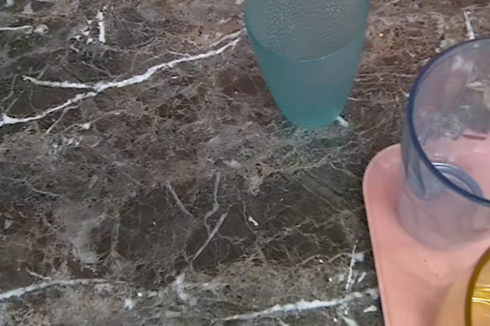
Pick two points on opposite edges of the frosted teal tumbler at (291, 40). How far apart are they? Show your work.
Real size ≈ 7.0 cm
Edges: (249, 37), (362, 47)
Apparent size = sqrt((362 - 249)^2 + (47 - 37)^2) = 113 px
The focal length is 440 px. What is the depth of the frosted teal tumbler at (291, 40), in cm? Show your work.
Depth = focal length * real size / apparent size = 440 * 7.0 / 113 = 27.3 cm
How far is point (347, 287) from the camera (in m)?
0.321
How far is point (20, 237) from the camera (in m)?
0.386
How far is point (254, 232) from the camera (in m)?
0.349
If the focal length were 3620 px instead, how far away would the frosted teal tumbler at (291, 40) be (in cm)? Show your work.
Depth = focal length * real size / apparent size = 3620 * 7.0 / 113 = 224.2 cm
